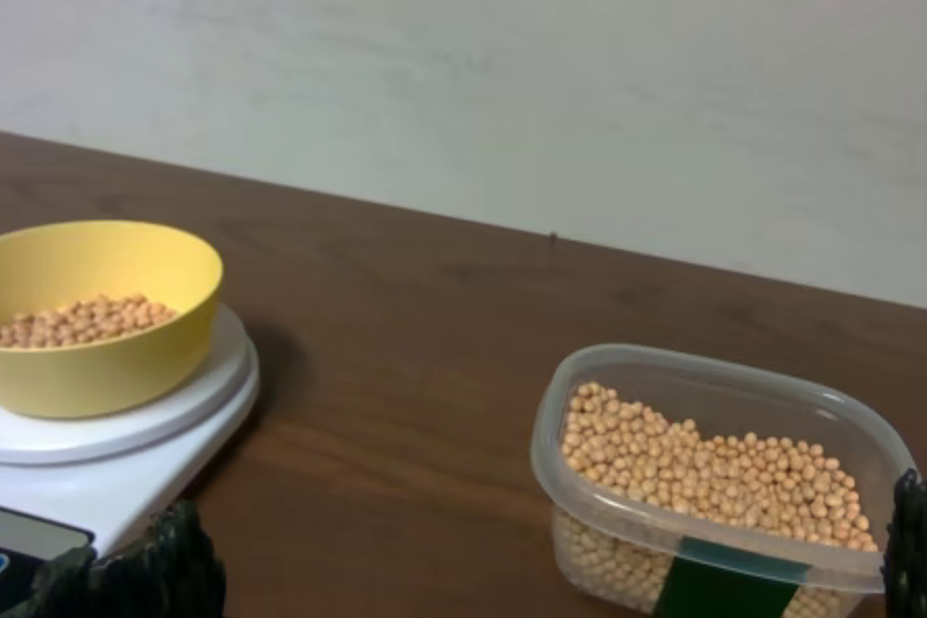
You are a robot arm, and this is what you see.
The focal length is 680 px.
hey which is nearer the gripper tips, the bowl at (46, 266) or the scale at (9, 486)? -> scale
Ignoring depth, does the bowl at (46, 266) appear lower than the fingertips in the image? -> no
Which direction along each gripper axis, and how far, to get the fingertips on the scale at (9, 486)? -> 217 mm left, 103 mm down, 148 mm forward
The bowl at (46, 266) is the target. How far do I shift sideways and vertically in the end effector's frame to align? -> 247 mm left, 42 mm down
